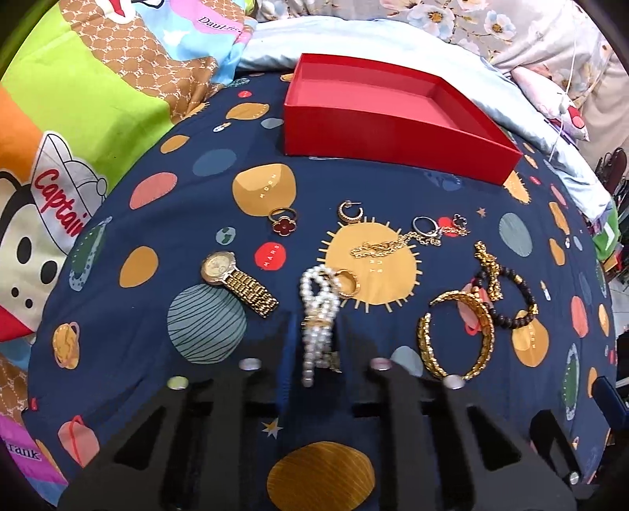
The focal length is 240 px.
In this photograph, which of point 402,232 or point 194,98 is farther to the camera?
point 194,98

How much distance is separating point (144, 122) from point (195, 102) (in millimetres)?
100

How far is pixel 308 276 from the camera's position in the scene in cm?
14.0

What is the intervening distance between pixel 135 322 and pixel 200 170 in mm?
136

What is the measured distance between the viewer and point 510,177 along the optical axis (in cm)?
22.1

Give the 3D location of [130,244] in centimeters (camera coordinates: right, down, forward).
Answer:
(-13.8, -0.8, 14.3)

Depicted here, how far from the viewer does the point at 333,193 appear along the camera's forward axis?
0.18m

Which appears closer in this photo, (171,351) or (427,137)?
(171,351)

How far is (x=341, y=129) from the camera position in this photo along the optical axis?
0.17m

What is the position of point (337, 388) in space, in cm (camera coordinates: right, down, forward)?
(1.1, 6.8, 10.9)

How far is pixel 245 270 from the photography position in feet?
0.46

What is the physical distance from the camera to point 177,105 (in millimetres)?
240

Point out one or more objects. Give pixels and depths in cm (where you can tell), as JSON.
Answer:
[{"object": "gold bangle", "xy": [456, 334]}, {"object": "gold watch", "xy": [236, 277], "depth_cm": 12.9}, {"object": "red box", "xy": [393, 130], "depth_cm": 17.2}, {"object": "pearl bracelet", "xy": [319, 311]}]

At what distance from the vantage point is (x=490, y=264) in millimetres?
150

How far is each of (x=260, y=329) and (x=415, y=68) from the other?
50.9 centimetres

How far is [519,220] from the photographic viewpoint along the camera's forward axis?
0.597ft

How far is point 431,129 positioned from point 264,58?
33.4cm

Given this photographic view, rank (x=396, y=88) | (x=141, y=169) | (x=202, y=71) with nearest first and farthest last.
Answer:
(x=141, y=169) < (x=202, y=71) < (x=396, y=88)
